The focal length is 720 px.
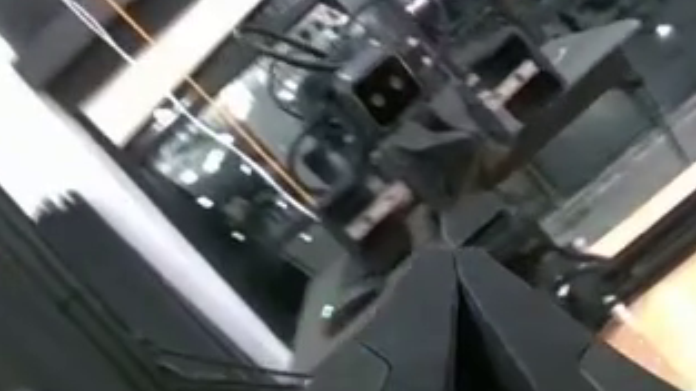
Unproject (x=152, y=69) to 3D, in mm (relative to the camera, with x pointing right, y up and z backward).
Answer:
(-972, 633, -3641)

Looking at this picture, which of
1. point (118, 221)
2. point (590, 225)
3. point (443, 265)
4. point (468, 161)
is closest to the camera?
point (443, 265)

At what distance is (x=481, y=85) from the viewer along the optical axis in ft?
1.595

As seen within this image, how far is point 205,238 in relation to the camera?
394.0 cm

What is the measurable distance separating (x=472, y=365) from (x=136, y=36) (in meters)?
3.724

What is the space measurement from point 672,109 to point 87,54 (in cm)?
304.7

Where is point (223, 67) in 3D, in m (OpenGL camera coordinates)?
(-0.620, 0.647, -3.647)

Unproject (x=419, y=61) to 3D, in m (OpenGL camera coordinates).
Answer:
(0.051, 0.095, -0.505)

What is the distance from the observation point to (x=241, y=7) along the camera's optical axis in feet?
11.624

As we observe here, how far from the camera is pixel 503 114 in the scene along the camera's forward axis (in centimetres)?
46.3

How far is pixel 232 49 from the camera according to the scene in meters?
3.618

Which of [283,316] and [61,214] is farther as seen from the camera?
[283,316]

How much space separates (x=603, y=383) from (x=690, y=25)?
414.4 cm

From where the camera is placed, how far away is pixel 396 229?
48.6 centimetres

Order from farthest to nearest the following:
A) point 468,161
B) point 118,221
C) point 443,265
point 118,221, point 468,161, point 443,265

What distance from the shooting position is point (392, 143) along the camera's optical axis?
1.604 ft

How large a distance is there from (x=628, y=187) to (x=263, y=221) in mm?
1847

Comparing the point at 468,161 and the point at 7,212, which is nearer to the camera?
the point at 468,161

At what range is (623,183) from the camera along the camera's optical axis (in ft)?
11.259

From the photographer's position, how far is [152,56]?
3618mm

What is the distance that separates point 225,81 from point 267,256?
0.960 m

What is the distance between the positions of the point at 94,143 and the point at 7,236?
127.57 inches

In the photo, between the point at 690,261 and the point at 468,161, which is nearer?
the point at 468,161
